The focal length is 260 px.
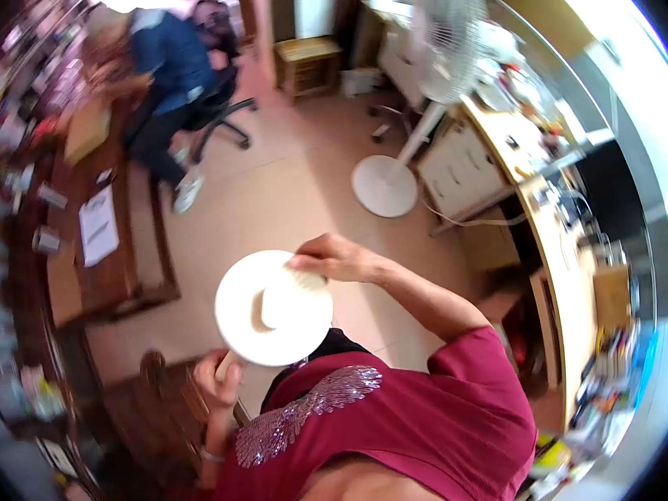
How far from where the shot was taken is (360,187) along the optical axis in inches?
54.83

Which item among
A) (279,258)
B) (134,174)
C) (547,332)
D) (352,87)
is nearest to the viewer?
(279,258)

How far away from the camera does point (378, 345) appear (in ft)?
4.446

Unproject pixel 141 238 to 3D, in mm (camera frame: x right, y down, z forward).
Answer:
(-813, -45, 863)

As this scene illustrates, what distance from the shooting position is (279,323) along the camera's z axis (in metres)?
0.307

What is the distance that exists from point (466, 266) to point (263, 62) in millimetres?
1849

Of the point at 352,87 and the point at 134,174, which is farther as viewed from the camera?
the point at 352,87

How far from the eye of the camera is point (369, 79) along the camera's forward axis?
1.522 m

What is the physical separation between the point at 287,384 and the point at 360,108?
5.398 ft

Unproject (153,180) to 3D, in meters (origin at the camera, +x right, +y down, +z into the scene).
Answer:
(-0.978, -0.380, 1.104)

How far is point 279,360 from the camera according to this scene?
0.299 m

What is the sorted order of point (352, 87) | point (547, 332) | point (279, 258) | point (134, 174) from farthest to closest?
point (352, 87)
point (134, 174)
point (547, 332)
point (279, 258)

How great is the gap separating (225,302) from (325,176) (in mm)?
1238

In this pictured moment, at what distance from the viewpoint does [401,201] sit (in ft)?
4.403

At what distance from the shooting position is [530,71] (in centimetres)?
76.2

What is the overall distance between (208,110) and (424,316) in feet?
4.141

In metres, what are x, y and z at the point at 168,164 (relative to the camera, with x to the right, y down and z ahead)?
(-0.908, -0.471, 1.144)

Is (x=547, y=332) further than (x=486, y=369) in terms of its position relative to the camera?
Yes

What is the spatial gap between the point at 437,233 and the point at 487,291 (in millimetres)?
436

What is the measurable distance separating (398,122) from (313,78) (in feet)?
2.012

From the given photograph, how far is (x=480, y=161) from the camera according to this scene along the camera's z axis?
96.3 centimetres

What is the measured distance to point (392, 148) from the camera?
57.68 inches
